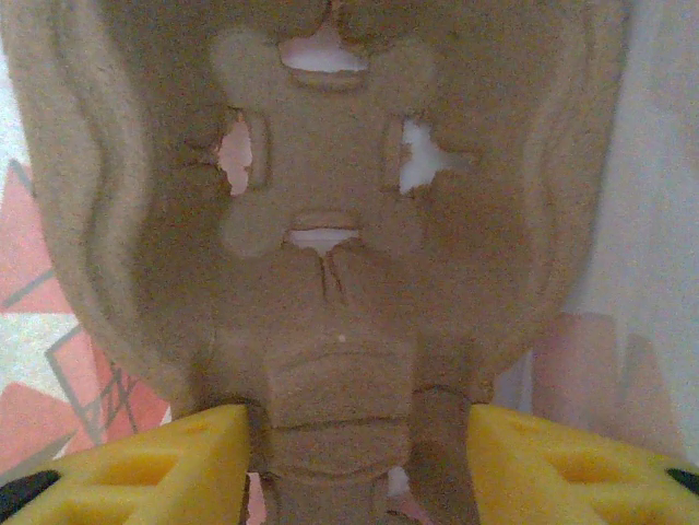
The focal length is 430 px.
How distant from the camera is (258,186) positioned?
0.365 ft

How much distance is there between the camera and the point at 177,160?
3.36 inches

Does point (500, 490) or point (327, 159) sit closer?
point (500, 490)

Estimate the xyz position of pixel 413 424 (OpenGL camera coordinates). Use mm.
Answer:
(15, -38, -102)

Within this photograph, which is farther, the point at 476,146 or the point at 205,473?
the point at 476,146

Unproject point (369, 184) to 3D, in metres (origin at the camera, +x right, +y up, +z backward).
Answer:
(0.005, 0.023, -0.118)

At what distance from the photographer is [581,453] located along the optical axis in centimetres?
7.0

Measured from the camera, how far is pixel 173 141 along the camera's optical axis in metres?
0.08

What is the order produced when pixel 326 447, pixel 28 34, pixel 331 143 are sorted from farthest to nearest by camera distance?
pixel 331 143
pixel 326 447
pixel 28 34

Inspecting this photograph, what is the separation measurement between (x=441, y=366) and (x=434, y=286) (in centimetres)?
2.2

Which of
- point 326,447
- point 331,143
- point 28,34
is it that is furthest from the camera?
point 331,143

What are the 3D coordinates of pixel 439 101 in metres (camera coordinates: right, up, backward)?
(0.023, 0.043, -0.110)

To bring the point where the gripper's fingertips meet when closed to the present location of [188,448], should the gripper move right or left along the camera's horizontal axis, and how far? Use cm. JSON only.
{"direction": "left", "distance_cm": 2.8}

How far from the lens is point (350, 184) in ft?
0.39

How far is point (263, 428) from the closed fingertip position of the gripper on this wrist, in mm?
21

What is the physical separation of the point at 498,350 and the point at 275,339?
5.0 centimetres

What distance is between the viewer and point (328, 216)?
0.388 feet

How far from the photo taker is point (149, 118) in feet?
0.25

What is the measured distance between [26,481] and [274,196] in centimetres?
7.7

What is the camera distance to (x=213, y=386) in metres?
0.09

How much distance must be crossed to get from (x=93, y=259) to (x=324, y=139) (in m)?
0.06

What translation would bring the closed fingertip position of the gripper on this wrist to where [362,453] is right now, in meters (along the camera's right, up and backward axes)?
(0.001, -0.006, 0.000)

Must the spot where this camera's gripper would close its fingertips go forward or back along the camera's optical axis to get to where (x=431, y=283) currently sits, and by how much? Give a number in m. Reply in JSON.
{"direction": "forward", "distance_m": 0.019}

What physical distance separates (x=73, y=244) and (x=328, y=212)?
62 mm

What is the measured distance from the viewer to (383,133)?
0.12 m

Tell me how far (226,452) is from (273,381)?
0.02 m

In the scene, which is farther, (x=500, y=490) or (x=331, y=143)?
(x=331, y=143)
